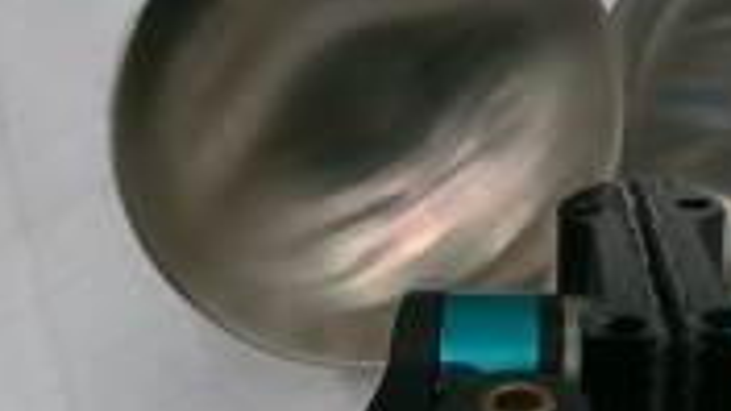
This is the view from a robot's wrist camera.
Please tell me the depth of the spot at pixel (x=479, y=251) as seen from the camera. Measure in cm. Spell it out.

twelve centimetres

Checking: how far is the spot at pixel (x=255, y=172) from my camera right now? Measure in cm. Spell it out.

twelve centimetres

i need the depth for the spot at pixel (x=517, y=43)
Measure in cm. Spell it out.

thirteen centimetres

